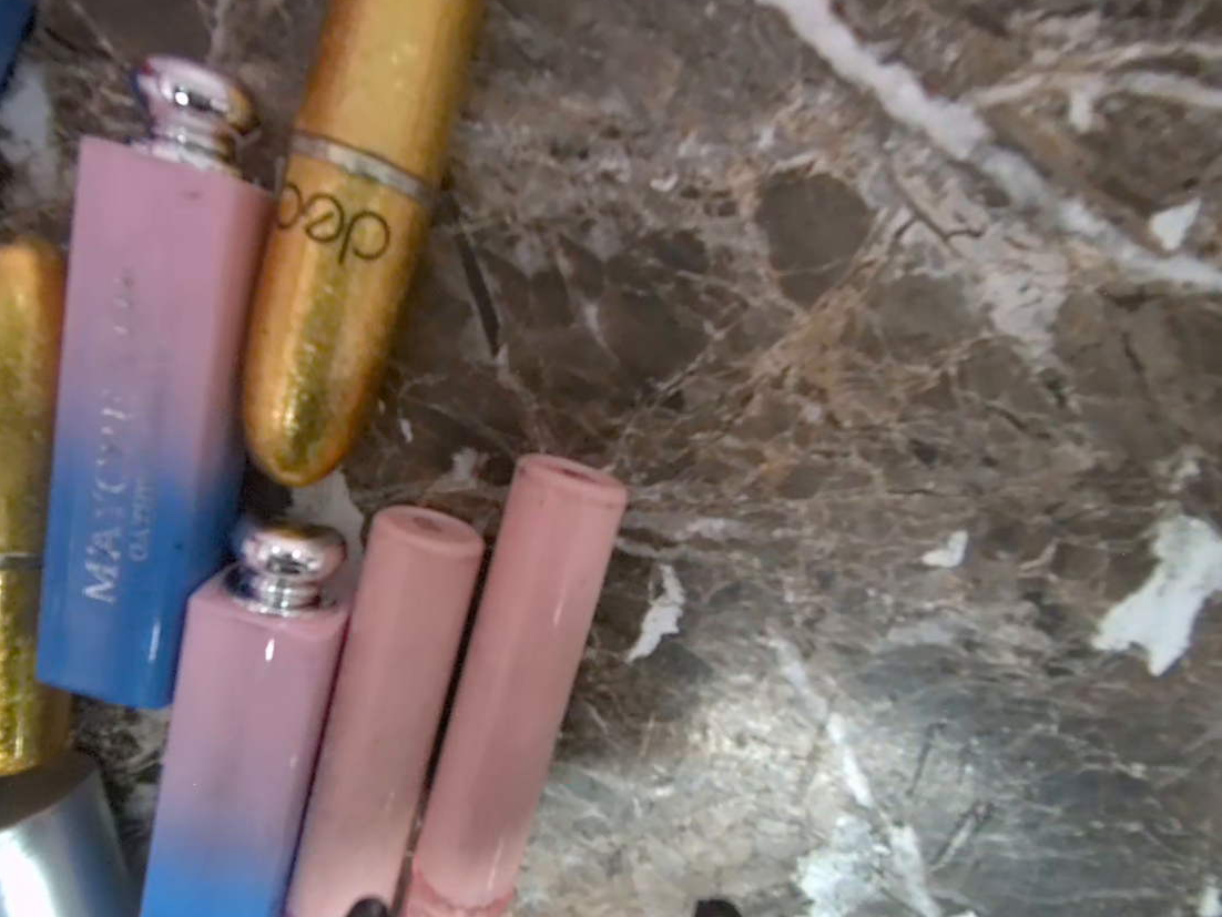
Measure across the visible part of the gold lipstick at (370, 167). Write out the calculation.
Physical size ≈ 1.8 cm
Edges: (290, 148), (439, 184)
Apparent size = √((439 - 290)² + (184 - 148)²) = 153 px
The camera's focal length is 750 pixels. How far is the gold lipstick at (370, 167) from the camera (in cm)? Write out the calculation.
Distance = focal length · physical size / apparent size = 750 · 1.8 / 153 = 8.8 cm
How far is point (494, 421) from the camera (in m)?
0.115
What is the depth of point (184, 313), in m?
0.094
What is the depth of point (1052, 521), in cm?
11.6
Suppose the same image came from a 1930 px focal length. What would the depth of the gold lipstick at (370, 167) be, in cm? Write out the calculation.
Distance = focal length · physical size / apparent size = 1930 · 1.8 / 153 = 22.7 cm
